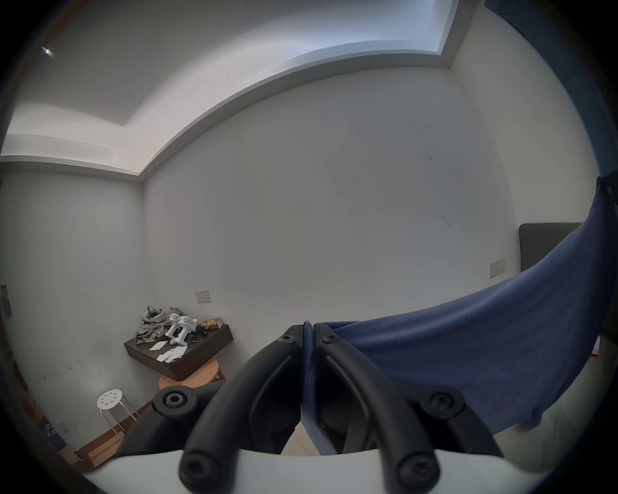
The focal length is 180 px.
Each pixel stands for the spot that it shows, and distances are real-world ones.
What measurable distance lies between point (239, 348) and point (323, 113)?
6.040 ft

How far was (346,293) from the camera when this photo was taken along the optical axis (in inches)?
40.85

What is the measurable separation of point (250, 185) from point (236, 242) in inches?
15.50

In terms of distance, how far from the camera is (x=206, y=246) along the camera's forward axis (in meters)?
1.243

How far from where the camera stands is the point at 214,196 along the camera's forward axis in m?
1.197

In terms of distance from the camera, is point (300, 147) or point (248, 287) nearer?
point (300, 147)

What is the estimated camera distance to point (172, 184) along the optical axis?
1.300m

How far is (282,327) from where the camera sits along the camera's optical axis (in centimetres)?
115.4

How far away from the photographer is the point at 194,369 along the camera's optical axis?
32.28 inches

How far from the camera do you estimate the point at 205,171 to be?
120.4cm

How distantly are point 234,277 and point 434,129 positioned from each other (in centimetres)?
168.7

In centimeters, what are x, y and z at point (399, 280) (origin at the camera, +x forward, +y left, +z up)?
(96.3, -51.9, -19.2)

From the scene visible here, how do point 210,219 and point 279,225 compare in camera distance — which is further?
point 210,219

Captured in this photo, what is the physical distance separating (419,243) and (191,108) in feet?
6.969

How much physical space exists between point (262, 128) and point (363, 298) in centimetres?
130.8

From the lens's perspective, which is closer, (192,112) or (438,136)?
(438,136)

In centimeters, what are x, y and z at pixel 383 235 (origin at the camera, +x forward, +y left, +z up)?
(96.7, -41.7, 6.8)

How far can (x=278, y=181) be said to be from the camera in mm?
1080

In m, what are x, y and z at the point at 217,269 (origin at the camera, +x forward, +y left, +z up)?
(1.235, 0.680, -0.157)

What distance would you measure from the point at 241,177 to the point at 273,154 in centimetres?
26.8

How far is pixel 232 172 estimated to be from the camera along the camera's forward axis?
1.150 metres
